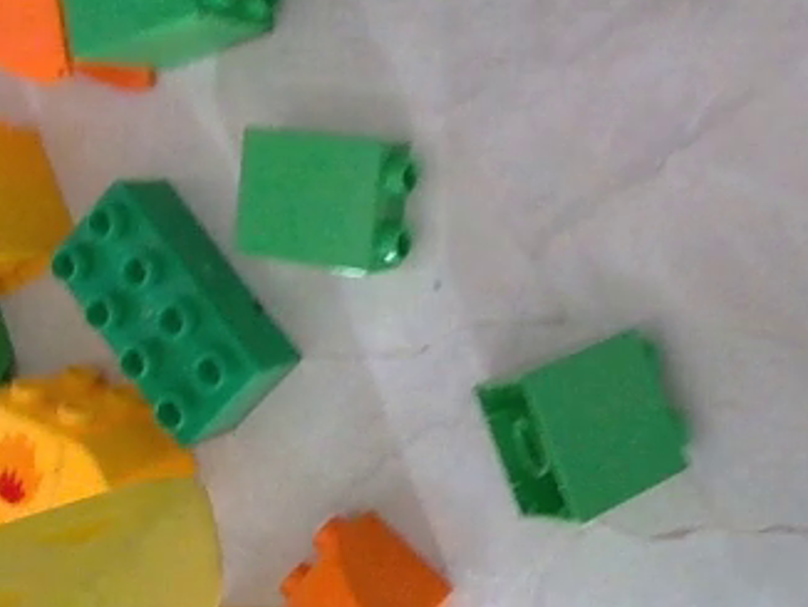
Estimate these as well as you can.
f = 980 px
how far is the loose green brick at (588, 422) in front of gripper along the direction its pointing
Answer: Looks like 0.087 m.
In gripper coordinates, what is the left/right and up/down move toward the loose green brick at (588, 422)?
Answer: Go 0.008 m to the right and 0.063 m down.
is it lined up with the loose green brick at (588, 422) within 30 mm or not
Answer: No
